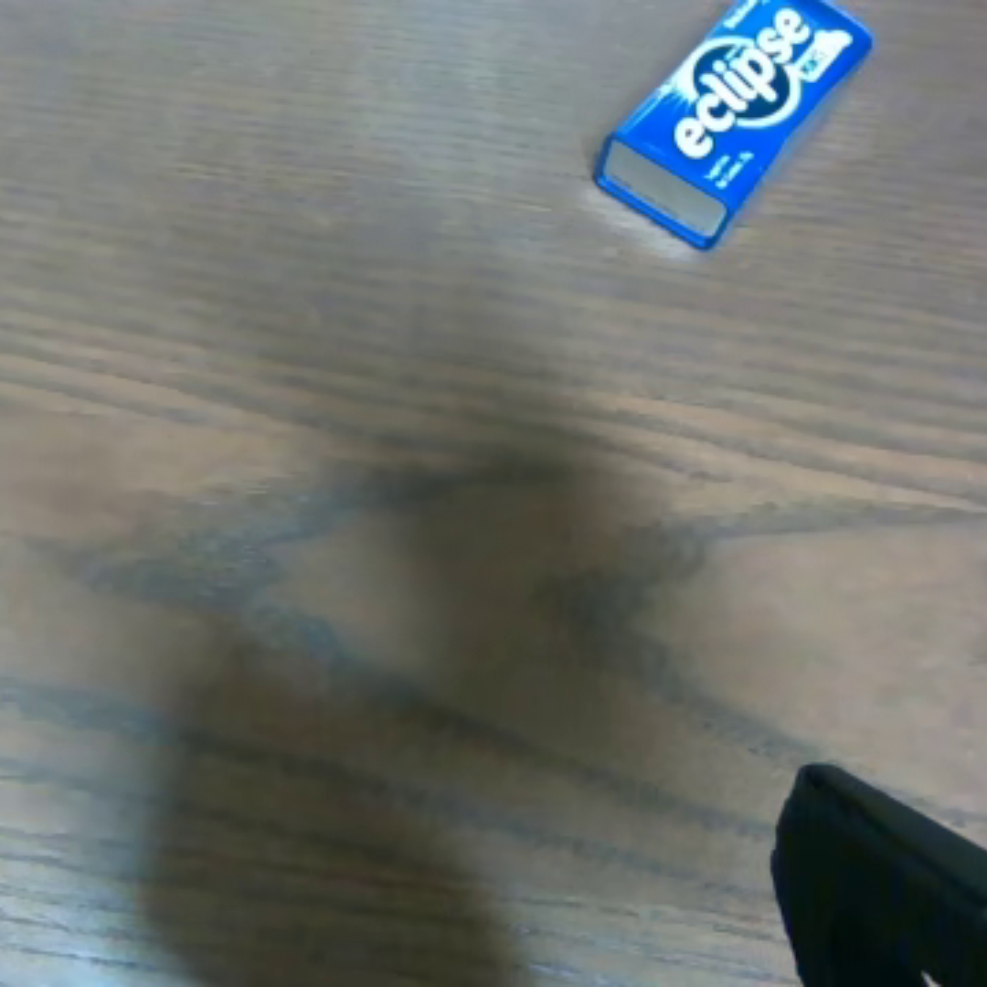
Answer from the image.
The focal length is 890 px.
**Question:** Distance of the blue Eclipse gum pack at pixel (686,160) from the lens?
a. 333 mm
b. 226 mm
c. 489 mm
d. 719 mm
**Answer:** b. 226 mm

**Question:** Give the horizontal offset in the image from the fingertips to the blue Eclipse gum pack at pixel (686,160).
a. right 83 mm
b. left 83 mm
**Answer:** a. right 83 mm

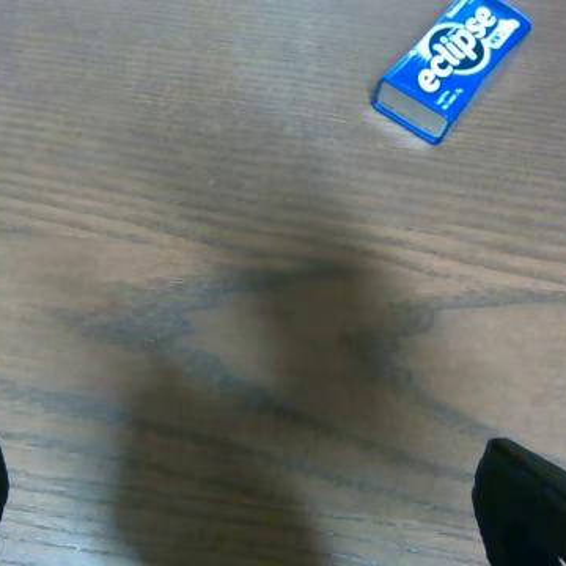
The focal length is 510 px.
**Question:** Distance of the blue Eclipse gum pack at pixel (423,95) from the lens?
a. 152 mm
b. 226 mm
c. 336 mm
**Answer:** b. 226 mm

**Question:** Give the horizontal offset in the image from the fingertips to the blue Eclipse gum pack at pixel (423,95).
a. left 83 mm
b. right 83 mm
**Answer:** b. right 83 mm

